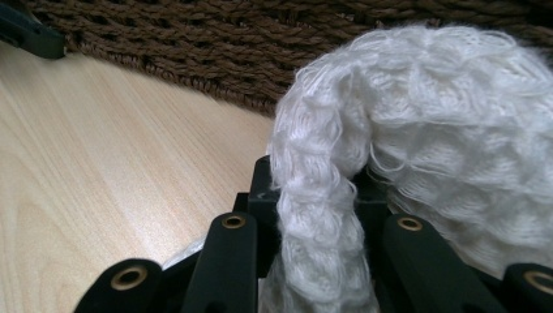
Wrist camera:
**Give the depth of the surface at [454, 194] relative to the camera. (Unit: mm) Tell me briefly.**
Measured from the camera, the surface at [454, 194] is 78 mm away.

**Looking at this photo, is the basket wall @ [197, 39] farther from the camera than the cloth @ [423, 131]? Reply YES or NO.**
YES

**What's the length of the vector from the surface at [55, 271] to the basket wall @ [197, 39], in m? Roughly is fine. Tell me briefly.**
The estimated distance from the basket wall @ [197, 39] to the surface at [55, 271] is 0.12 m.

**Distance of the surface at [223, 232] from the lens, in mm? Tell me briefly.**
Along the camera's viewing axis, the surface at [223, 232] is 69 mm out.

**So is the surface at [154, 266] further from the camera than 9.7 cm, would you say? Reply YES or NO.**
NO

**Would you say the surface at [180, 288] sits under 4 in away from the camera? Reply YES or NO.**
YES

